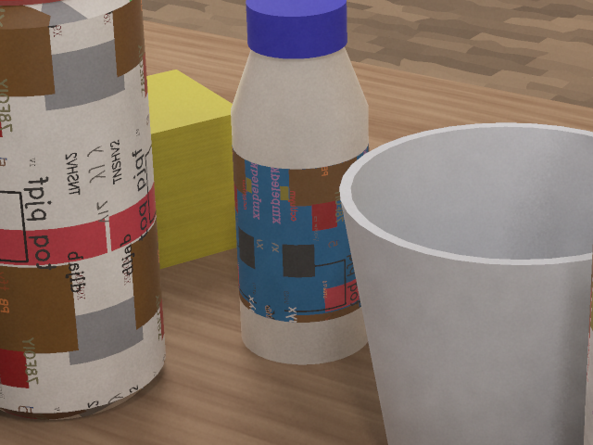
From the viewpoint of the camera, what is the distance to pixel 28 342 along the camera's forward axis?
0.520 metres

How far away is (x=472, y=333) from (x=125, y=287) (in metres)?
0.123

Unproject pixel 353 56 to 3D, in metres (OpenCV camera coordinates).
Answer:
(0.110, -0.320, 3.460)

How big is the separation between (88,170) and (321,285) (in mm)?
90

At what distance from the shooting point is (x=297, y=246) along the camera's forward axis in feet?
1.790

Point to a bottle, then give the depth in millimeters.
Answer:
[296, 183], 537 millimeters

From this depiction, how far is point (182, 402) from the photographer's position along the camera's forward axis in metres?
0.544

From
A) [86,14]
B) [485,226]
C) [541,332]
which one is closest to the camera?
[541,332]

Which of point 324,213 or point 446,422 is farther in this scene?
point 324,213

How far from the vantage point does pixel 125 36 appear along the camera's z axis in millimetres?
498

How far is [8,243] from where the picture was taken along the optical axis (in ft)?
1.663

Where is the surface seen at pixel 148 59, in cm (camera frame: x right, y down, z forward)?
(-6.7, -7.4, 82.1)

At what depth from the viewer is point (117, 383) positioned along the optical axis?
53.3 centimetres

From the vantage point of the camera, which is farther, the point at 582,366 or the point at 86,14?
the point at 86,14

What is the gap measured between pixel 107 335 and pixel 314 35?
0.106 metres

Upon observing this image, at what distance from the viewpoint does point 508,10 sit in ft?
12.071

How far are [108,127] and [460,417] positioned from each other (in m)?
0.128

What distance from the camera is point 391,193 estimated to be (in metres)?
0.500
